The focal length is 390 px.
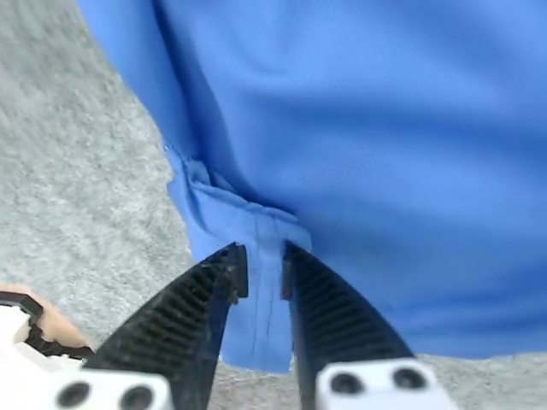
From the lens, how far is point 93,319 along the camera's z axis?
0.723 feet

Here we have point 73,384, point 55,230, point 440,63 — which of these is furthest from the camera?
point 55,230

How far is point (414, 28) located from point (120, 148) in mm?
108

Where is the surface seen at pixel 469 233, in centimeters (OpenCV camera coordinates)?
(6.9, 1.1, 13.4)

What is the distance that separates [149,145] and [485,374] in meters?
0.188

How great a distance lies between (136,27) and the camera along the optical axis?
0.363 feet

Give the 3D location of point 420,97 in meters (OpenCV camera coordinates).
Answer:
(0.044, -0.030, 0.113)

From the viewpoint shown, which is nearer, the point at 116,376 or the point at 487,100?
the point at 116,376

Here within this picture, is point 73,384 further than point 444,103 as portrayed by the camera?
No

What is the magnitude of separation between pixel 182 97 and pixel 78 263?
0.113 meters

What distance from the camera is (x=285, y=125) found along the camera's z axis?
0.408 feet

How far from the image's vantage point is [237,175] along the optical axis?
13.9cm

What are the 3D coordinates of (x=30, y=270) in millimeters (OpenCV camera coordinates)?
(-124, 36, 203)

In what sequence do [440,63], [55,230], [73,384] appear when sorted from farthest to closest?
[55,230], [440,63], [73,384]

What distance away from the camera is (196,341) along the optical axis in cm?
9.1

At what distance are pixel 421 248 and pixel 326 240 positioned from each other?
0.035 meters

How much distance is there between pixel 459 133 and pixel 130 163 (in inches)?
4.56

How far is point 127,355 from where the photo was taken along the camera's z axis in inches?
3.33

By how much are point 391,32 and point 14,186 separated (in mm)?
161

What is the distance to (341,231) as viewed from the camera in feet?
0.472

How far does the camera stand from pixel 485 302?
0.151 meters

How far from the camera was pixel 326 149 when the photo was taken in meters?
0.127

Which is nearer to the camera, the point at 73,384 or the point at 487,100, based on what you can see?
the point at 73,384
